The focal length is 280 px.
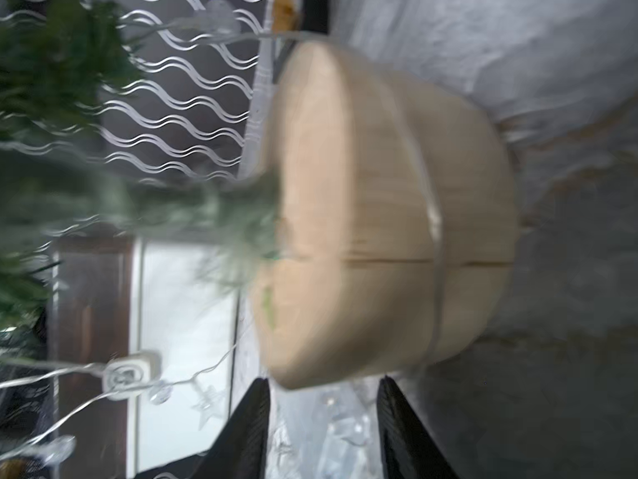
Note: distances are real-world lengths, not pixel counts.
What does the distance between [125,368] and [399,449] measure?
1.401ft

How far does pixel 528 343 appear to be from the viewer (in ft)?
0.219

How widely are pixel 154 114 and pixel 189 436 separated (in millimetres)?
482

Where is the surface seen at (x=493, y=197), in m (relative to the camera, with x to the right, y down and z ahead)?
(0.043, -0.010, 0.067)

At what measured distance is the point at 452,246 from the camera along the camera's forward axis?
6.2 cm

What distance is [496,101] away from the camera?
0.077 metres

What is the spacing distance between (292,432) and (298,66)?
21.7 cm

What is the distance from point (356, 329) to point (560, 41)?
0.078 m

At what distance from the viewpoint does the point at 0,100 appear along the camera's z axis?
8.9 centimetres

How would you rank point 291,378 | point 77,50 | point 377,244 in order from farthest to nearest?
point 77,50 > point 291,378 > point 377,244

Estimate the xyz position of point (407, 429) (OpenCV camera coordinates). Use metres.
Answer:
(0.022, 0.044, 0.070)

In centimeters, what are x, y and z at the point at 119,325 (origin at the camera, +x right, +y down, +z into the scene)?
(-26.8, 10.8, 38.9)

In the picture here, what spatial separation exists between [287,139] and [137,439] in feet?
1.634

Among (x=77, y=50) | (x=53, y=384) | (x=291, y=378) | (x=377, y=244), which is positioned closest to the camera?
(x=377, y=244)

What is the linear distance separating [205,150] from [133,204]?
50.2 centimetres

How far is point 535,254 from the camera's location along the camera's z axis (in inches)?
2.60

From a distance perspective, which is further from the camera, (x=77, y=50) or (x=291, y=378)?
(x=77, y=50)

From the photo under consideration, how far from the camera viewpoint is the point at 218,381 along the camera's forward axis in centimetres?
45.4

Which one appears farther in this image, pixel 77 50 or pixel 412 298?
pixel 77 50

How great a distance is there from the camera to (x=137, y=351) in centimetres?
39.4

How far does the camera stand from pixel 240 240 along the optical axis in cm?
8.7

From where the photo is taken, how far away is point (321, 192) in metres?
0.064
